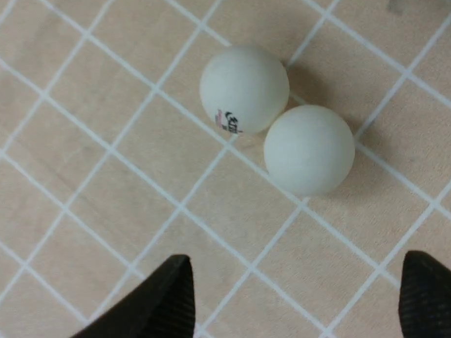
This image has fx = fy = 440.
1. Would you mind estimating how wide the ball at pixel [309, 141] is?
0.038 metres
